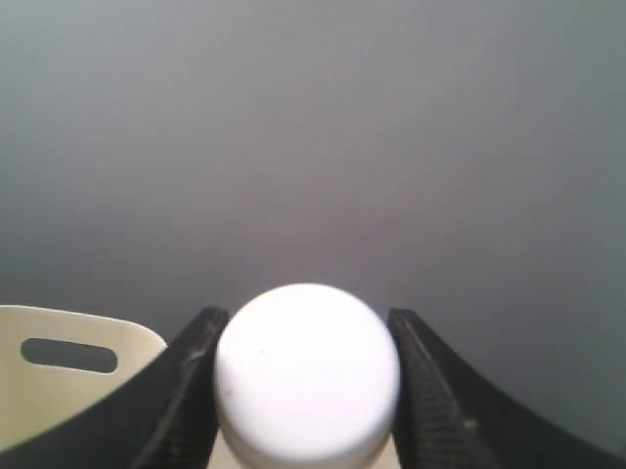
Q: Need depth of the spot at (x=108, y=27) from the camera. Tell me briefly.
A: Approximately 649 millimetres.
Q: How far is the spot at (x=547, y=412) to the spot at (x=35, y=214)? Tell me briefly.
A: Roughly 883 millimetres in a straight line.
Q: Which is the far one, the spot at (x=379, y=125) or the spot at (x=547, y=412)? Answer in a sentence.
A: The spot at (x=547, y=412) is further.
Q: From the camera, how far is the spot at (x=35, y=214)? Answer in a sentence.
A: The depth is 740 millimetres.
Q: How far back from the lens is the spot at (x=334, y=73)? Tell me briefly.
A: 649 millimetres, roughly.
Q: How far back from the lens is the spot at (x=191, y=231)? Answer in a sentence.
A: The spot at (x=191, y=231) sits about 734 millimetres away.
Q: At what distance from the camera does the spot at (x=456, y=149) appear? Tell me briefly.
A: Close to 676 millimetres.
